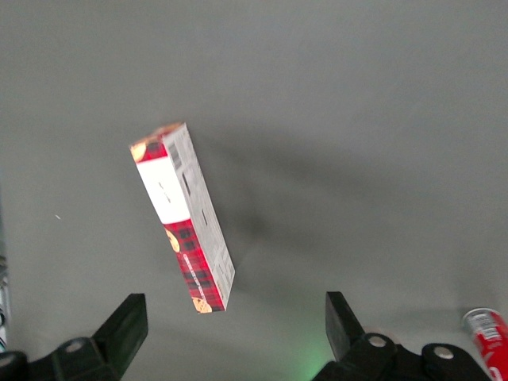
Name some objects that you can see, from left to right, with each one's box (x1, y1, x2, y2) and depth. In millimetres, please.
1. red and white box: [130, 123, 235, 313], 339 mm
2. red soda can: [463, 308, 508, 381], 429 mm

